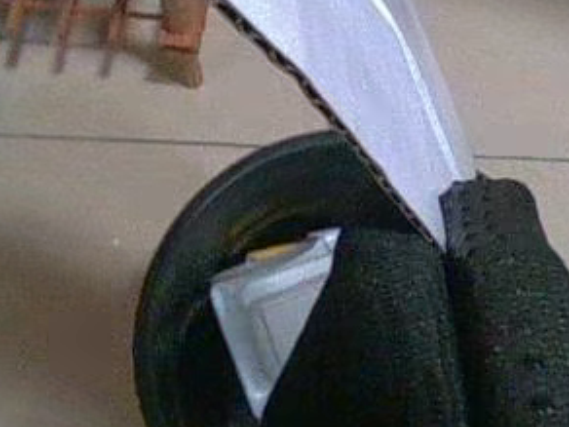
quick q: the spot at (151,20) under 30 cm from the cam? no
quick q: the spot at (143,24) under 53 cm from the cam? no
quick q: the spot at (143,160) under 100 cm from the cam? yes
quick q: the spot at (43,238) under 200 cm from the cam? yes
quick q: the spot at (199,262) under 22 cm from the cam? no
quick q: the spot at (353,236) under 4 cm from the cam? no
